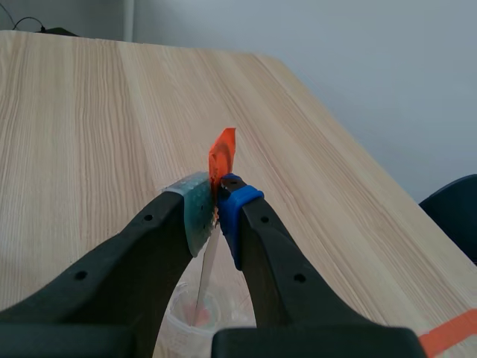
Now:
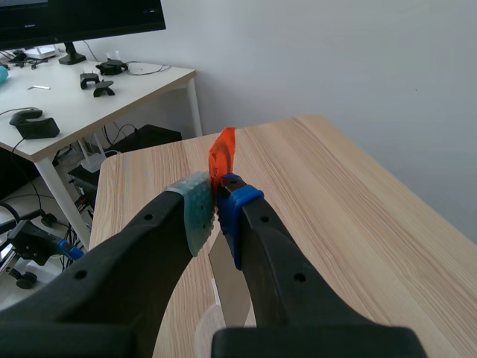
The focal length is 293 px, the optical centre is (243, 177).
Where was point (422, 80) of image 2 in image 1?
[380, 54]
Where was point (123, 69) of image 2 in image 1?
out of view
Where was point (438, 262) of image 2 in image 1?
[391, 219]
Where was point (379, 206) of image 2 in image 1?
[338, 159]
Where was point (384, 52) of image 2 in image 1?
[354, 14]
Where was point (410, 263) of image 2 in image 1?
[367, 216]
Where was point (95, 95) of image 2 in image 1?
out of view
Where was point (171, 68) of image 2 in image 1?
out of view
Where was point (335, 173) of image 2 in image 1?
[295, 118]
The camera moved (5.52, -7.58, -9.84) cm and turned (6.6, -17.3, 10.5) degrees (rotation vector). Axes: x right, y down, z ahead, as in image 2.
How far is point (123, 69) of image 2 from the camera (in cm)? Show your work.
In image 1: out of view, so can't triangulate
Depth ≈ 132.9 cm
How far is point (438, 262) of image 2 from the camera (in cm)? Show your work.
In image 1: (391, 219)
Lens distortion: small
With the camera's turn undone = (391, 219) rotated by (-6.6, 17.3, -10.5) degrees = (543, 224)
Parallax in x = 543 − 438 = 105 px
Pixels from centre = 543 − 243 = 300 px
Depth = (focal length × move right − pixels from centre × move ahead) / parallax = (293 × 5.52 − 300 × (-9.84)) / 105 = (1617.36 − (-2952)) / 105 = 4569.36 / 105 = 43.5 cm
